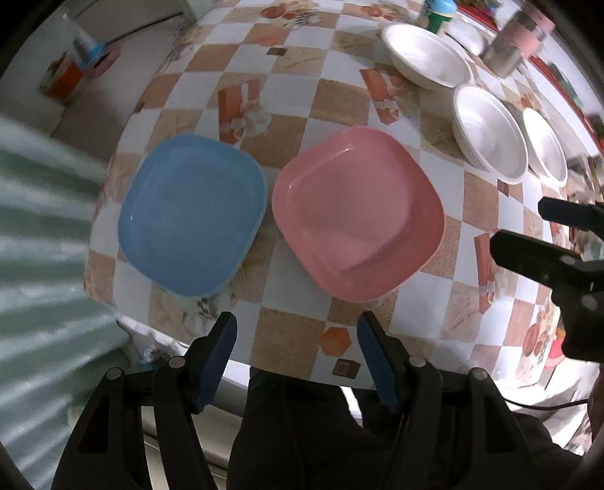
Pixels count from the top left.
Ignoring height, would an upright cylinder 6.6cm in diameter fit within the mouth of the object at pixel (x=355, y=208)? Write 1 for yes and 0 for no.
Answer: 1
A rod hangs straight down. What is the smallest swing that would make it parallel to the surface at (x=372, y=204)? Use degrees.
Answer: 89 degrees
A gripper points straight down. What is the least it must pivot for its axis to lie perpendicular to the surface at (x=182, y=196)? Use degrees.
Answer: 4 degrees
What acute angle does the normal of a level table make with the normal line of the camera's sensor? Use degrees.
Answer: 4 degrees
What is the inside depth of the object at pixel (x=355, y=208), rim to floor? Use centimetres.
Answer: 2.4cm
